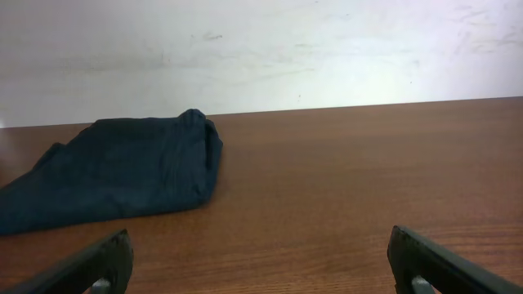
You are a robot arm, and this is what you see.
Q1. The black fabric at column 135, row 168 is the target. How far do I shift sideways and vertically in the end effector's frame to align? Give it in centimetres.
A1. 17.9 centimetres to the left / 11.9 centimetres down.

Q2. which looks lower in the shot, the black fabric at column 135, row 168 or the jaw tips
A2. The jaw tips.

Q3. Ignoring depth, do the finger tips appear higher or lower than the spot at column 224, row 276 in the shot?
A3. Higher.

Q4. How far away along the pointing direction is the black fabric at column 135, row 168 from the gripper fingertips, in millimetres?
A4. 250 millimetres.

